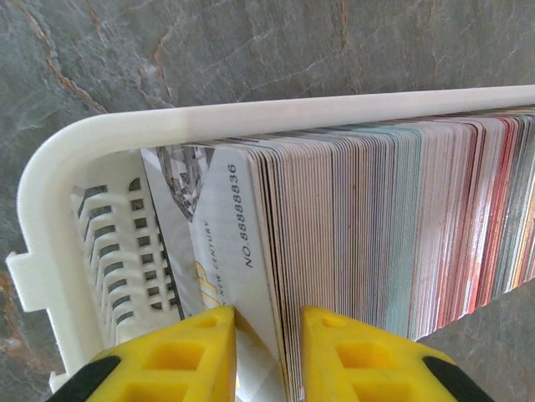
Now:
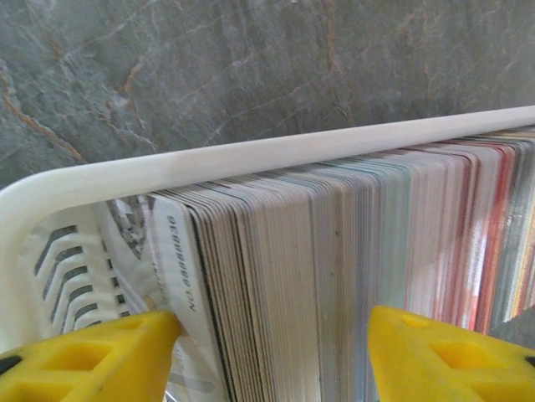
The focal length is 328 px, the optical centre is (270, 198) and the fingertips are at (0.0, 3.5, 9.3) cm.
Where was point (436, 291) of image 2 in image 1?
[443, 254]
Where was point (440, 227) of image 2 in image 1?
[447, 189]
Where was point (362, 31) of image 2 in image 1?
[374, 11]
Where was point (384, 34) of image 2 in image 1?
[394, 16]
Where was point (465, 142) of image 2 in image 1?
[471, 115]
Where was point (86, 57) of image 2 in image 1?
[121, 25]
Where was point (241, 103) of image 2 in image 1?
[260, 76]
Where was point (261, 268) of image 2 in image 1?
[286, 214]
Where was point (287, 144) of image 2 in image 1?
[312, 105]
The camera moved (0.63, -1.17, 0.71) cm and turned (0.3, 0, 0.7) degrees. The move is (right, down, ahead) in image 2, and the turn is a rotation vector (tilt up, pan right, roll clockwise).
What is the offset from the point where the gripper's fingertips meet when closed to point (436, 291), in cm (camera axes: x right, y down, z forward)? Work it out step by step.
In image 1: (443, 254)
Lens distortion: small
Corrected for the turn = (443, 254) rotated by (-0.3, 0, -0.7) degrees = (444, 254)
Shift in y = 254 - 291 = -37 px
Pixels from centre = 254 - 198 = 56 px
Depth = (focal length * move down - pixels from centre * move ahead) / shift = (328 * (-1.17) - 56 * 0.71) / (-37) = (-383.76 - 39.76) / (-37) = -423.52 / (-37) = 11.4 cm
Right of the camera = (x - centre x) * depth / focal length = (436 - 270) * 11.4 / 328 = 5.8 cm
Down from the camera = (y - centre y) * depth / focal length = (291 - 198) * 11.4 / 328 = 3.2 cm
From the fingertips = (right, down, depth) - fingertips = (5.8, 3.2, 11.4) - (0.0, 3.5, 9.3) = (5.8, -0.3, 2.1) cm
Would the fingertips close on that exact spot? no
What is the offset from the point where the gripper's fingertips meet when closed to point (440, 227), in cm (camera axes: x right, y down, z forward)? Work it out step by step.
In image 1: (447, 189)
Lens distortion: small
Corrected for the turn = (447, 189) rotated by (-0.3, 0, -0.7) degrees = (447, 189)
Shift in y = 189 - 227 = -38 px
Pixels from centre = 189 - 198 = -9 px
Depth = (focal length * move down - pixels from centre * move ahead) / shift = (328 * (-1.17) - (-9) * 0.71) / (-38) = (-383.76 - (-6.39)) / (-38) = -377.37 / (-38) = 9.9 cm
Right of the camera = (x - centre x) * depth / focal length = (440 - 270) * 9.9 / 328 = 5.1 cm
Down from the camera = (y - centre y) * depth / focal length = (227 - 198) * 9.9 / 328 = 0.9 cm
From the fingertips = (right, down, depth) - fingertips = (5.1, 0.9, 9.9) - (0.0, 3.5, 9.3) = (5.1, -2.6, 0.6) cm
Would the fingertips close on that exact spot? no
